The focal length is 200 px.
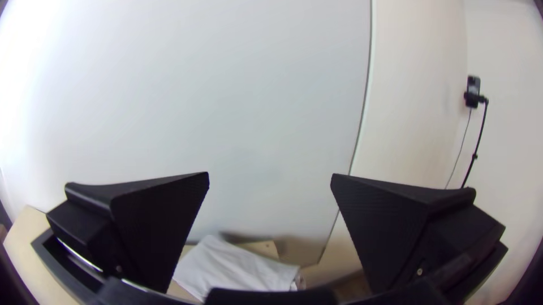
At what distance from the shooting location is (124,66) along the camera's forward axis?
1.000ft

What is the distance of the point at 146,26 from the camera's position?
291 mm

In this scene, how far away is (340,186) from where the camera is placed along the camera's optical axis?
0.314 ft

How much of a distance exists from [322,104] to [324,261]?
78.3 cm

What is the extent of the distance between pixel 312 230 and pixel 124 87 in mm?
714

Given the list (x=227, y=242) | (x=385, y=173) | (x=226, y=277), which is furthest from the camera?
(x=385, y=173)

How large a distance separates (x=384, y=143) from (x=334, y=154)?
0.640 ft

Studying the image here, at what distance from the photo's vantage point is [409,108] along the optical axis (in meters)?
0.52

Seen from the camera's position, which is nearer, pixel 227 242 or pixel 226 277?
pixel 226 277

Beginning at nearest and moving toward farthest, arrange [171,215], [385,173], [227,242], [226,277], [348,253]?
[171,215] → [226,277] → [227,242] → [385,173] → [348,253]

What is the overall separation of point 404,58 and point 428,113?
27.8 cm

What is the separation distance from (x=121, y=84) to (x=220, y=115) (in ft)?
0.78

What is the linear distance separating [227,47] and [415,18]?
1.842ft

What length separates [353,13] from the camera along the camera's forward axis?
0.38 metres

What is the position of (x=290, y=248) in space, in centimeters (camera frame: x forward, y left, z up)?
(63.5, -7.5, -45.6)

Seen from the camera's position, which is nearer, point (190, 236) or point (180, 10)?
point (180, 10)

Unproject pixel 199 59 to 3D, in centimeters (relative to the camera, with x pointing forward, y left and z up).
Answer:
(34.8, 13.9, 13.7)

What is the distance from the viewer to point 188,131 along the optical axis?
0.39 meters

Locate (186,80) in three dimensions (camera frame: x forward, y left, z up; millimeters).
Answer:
(355, 167, 97)

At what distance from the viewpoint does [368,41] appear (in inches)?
16.42

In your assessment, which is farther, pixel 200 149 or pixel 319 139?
pixel 319 139

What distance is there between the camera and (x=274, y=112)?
427 mm

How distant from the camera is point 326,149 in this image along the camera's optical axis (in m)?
0.50
